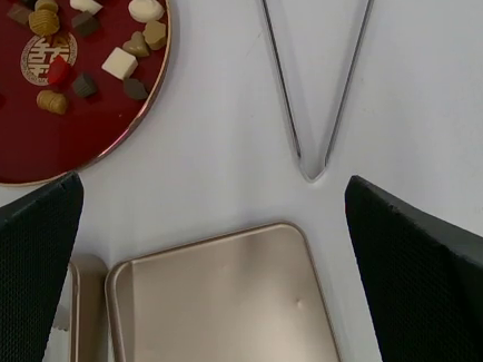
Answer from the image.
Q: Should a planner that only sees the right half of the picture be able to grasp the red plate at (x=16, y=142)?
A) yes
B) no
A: B
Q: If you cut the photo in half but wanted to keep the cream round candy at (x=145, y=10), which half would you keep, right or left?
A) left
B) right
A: A
